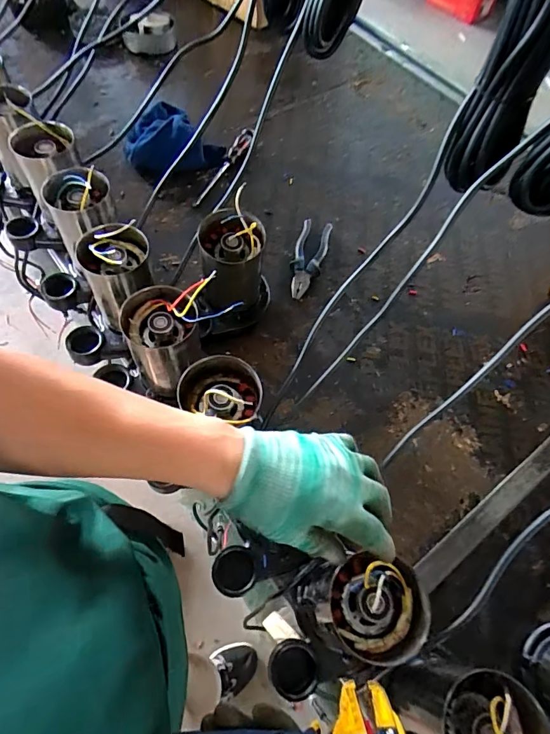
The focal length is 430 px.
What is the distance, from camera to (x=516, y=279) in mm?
798

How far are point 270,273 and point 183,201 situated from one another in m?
0.241

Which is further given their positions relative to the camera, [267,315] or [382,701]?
[267,315]

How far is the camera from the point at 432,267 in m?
0.827

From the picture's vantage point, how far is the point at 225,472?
32.9 centimetres

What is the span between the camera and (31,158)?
24.00 inches

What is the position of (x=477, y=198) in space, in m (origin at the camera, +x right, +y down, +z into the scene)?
(0.444, -0.367, 0.932)

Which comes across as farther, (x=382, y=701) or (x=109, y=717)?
(x=382, y=701)

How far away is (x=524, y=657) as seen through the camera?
0.493 m

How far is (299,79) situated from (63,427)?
1.086m

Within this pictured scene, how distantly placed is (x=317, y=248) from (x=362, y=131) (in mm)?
424

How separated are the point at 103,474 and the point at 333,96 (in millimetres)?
1124

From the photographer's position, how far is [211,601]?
131.4 cm

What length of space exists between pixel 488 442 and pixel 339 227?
48.3 centimetres

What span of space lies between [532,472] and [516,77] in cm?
50.7

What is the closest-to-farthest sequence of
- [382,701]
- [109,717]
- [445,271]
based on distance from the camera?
[109,717]
[382,701]
[445,271]

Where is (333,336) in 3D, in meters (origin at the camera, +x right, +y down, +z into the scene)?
(0.102, -0.053, 0.740)

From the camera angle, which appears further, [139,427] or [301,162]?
[301,162]

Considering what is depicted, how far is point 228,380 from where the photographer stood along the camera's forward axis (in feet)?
1.678

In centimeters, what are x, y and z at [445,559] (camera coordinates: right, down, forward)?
(22.5, 25.4, 56.3)

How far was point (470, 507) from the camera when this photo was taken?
598 millimetres

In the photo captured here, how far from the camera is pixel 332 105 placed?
107.5 centimetres

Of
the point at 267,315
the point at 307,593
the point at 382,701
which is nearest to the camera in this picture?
the point at 382,701
